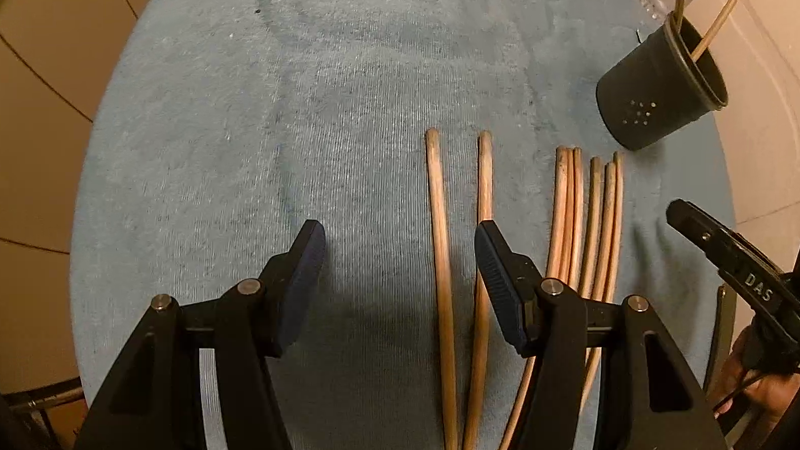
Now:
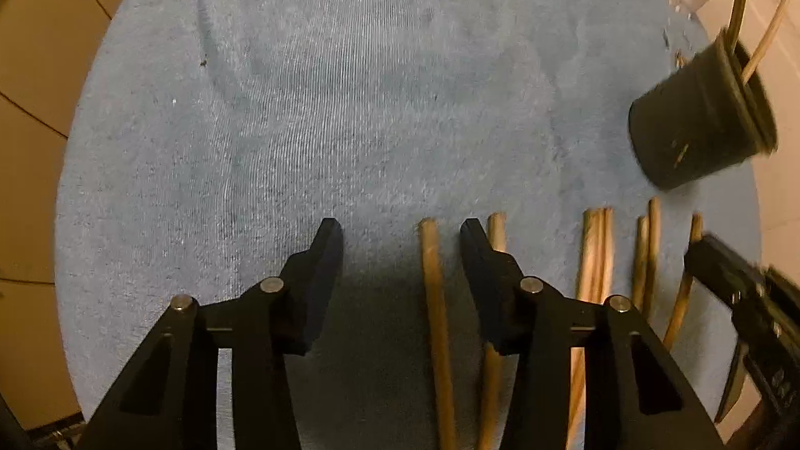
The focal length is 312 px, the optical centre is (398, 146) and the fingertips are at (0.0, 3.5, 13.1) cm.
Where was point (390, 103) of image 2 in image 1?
[406, 49]
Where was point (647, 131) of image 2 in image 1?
[611, 98]
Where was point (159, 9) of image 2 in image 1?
out of view
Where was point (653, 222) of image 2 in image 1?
[618, 170]
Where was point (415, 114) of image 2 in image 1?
[425, 58]
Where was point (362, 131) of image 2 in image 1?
[385, 64]
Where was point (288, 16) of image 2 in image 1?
out of view
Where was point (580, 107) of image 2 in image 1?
[553, 72]
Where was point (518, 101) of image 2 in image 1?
[502, 60]
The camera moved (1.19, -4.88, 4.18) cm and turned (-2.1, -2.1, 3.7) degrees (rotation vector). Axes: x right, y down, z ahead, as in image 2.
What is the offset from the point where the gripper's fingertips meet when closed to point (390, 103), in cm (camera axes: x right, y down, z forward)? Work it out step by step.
In image 1: (406, 49)
Lens distortion: small
With the camera's turn undone = (406, 49) rotated by (2.1, 2.1, -3.7) degrees = (411, 35)
Parallax in y = 35 - 103 = -68 px
Pixels from centre = 35 - 146 = -111 px
Depth = (focal length · move down - pixels from centre · move ahead) / parallax = (312 · (-4.88) - (-111) · 4.18) / (-68) = (-1522.56 - (-463.98)) / (-68) = -1058.58 / (-68) = 15.6 cm
Right of the camera = (x - centre x) · depth / focal length = (390 - 398) · 15.6 / 312 = -0.4 cm
Down from the camera = (y - centre y) · depth / focal length = (103 - 146) · 15.6 / 312 = -2.1 cm
From the fingertips = (right, down, depth) - fingertips = (-0.4, -2.1, 15.6) - (0.0, 3.5, 13.1) = (-0.4, -5.6, 2.5) cm
Between the fingers? no
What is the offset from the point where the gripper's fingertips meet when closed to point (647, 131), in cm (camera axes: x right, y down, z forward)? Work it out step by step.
In image 1: (611, 98)
Lens distortion: too large to triangulate
Estimated depth ≈ 15.9 cm
Right of the camera ≈ 16.7 cm
Down from the camera ≈ -1.0 cm
From the fingertips = (right, down, depth) - fingertips = (16.7, -1.0, 15.9) - (0.0, 3.5, 13.1) = (16.7, -4.5, 2.8) cm
Between the fingers? no
